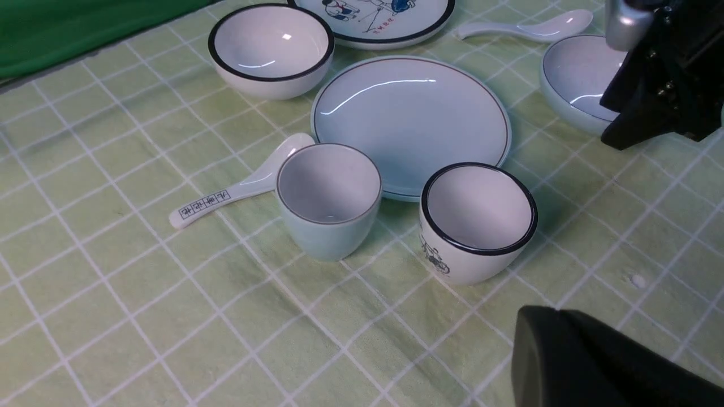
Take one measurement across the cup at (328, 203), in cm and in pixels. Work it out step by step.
Real size: about 8.7 cm
Opposite edges: (328, 143), (328, 260)
Apparent size = 260 - 143 = 117 px
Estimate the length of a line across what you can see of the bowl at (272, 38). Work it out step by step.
Real size: about 10.9 cm
Opposite edges: (209, 51), (333, 51)
Apparent size = 333 - 209 = 124 px
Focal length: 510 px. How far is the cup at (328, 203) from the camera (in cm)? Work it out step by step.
Distance = focal length * real size / apparent size = 510 * 8.7 / 117 = 37.9 cm
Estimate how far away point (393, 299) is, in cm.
37.9
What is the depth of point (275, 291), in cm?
37.8
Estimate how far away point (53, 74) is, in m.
0.498
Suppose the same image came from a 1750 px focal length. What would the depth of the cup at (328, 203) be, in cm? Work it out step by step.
Distance = focal length * real size / apparent size = 1750 * 8.7 / 117 = 130.1 cm
